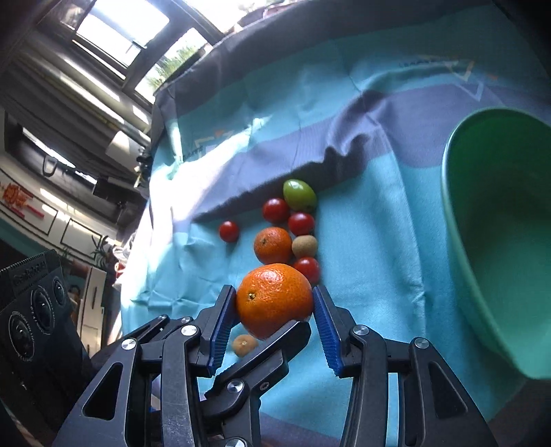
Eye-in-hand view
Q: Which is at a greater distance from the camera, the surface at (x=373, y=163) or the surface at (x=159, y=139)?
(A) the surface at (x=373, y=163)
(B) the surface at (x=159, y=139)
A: (B)
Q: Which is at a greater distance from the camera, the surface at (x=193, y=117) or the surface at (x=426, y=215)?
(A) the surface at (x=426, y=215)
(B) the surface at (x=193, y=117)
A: (B)
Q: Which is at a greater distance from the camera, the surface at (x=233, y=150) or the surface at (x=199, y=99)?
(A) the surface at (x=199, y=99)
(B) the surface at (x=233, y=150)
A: (A)
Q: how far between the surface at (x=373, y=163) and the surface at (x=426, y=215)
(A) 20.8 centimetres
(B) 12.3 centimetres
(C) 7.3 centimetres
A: (C)
